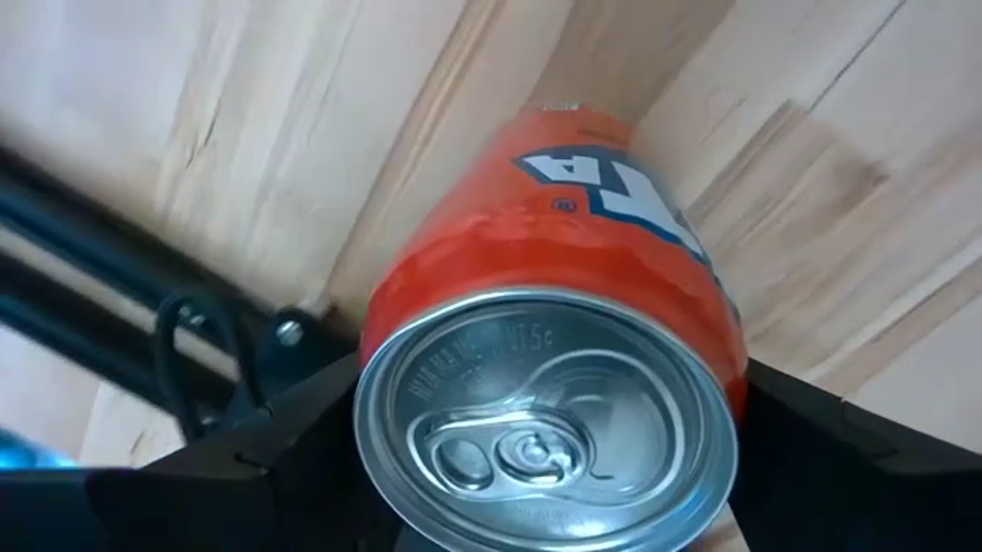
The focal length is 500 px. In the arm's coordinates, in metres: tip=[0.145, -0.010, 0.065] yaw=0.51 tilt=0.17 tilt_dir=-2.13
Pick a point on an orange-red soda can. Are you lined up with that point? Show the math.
Orange-red soda can: pixel (554, 382)
Spot straight below the gripper: (540, 367)
Offset right in the image ~ 0.004 m
Offset up in the image ~ 0.020 m, after correcting for the viewing angle (in raw pixels, the point is below the landing spot)
Image right, in the arm's axes = (cos(yaw), sin(yaw)) = (cos(0.51), sin(0.51)) = (0.873, 0.488)
Image up, in the arm's axes = (-sin(yaw), cos(yaw)) = (-0.488, 0.873)
Move = offset right * image right + offset up * image up = 0.004 * (0.873, 0.488) + 0.020 * (-0.488, 0.873) = (-0.006, 0.019) m
New position = tip + move = (0.145, -0.010) + (-0.006, 0.019) = (0.139, 0.009) m
Distance to move = sqrt((-0.006)**2 + 0.019**2) = 0.01992 m
Lined up (within 0.02 m)? 0.01992 < 0.02, so yes
